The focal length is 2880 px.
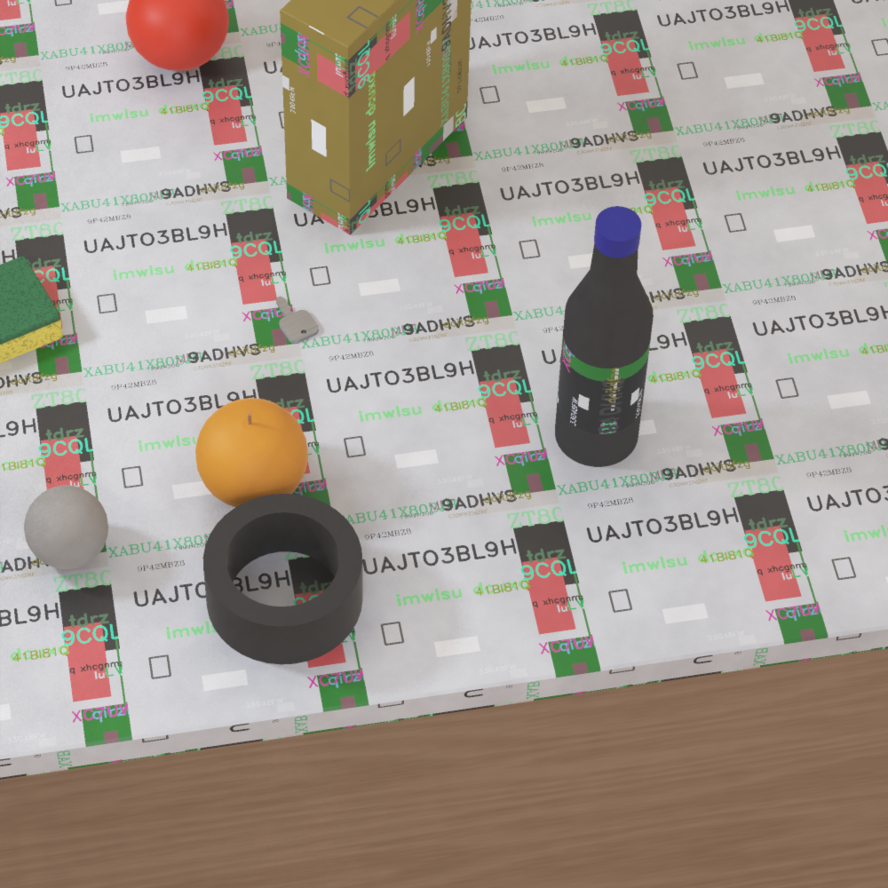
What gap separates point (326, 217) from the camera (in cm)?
216.9

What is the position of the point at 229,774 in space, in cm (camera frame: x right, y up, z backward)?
(-21.3, -32.8, -286.3)

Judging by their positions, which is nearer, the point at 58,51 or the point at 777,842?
the point at 58,51

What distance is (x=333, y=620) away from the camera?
192.4 centimetres

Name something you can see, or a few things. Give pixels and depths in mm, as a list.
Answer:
- key (296, 322): 2113 mm
- ball (66, 527): 1944 mm

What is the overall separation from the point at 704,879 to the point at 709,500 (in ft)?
2.84

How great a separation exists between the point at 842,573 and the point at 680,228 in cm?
32.5

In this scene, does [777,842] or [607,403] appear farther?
[777,842]

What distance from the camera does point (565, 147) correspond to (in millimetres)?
2223

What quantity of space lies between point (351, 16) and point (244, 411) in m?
0.29

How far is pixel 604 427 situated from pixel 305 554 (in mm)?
226

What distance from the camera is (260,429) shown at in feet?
6.47

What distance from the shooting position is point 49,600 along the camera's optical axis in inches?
77.60

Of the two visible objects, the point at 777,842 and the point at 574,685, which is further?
the point at 777,842

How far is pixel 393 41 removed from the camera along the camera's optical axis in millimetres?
2059

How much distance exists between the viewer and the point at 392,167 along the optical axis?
2169 mm

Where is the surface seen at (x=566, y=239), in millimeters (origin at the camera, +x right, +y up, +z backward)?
(93, 154, -2169)

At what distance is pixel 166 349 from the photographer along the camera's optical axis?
2100 mm
